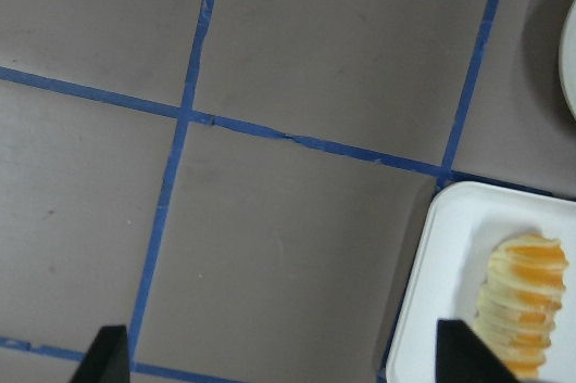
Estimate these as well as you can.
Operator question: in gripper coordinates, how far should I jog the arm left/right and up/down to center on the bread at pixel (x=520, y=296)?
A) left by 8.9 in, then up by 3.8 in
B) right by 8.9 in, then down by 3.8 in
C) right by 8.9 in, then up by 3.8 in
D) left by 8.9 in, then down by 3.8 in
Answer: B
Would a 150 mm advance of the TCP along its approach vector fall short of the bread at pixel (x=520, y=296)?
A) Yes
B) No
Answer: A
